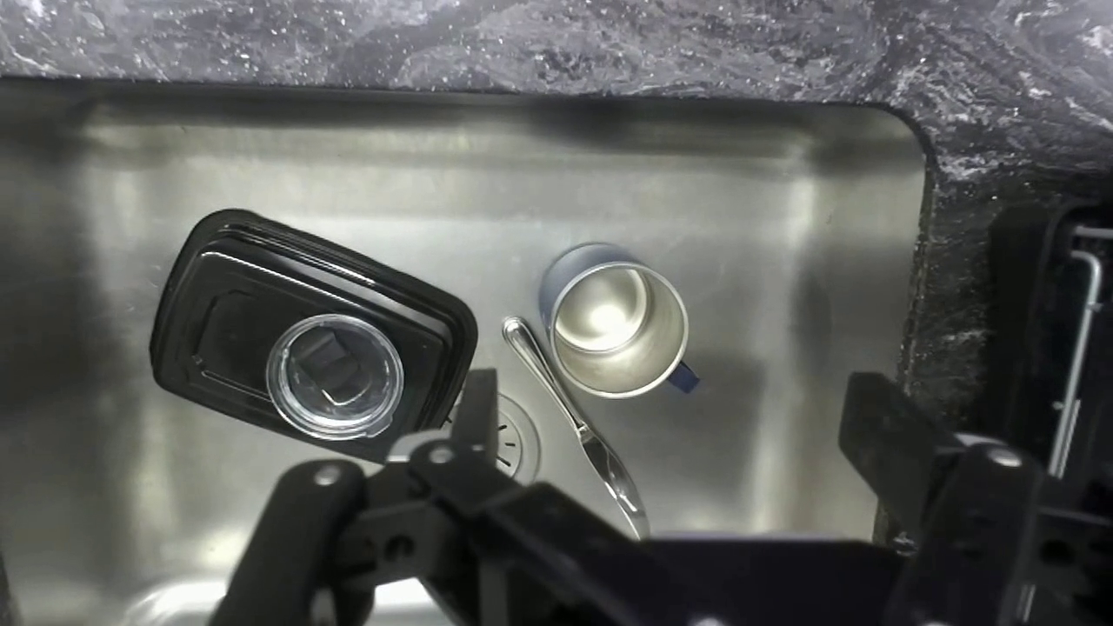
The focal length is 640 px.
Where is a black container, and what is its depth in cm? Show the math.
Position in the image: (236, 322)
Endpoints: (279, 432), (346, 248)
Span in the image = √((346 − 279)² + (432 − 248)²) = 196 px
Real span ≈ 13.8 cm
Depth = focal length × real span / span in the image = 640 × 13.8 / 196 = 45.1 cm
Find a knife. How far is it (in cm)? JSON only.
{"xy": [565, 409], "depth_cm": 50.8}
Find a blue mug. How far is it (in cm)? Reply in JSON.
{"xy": [622, 334], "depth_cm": 49.3}
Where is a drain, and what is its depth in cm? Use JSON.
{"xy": [519, 439], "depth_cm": 51.6}
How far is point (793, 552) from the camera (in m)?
0.093
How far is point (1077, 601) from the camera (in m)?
0.113
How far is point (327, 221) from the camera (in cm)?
46.4
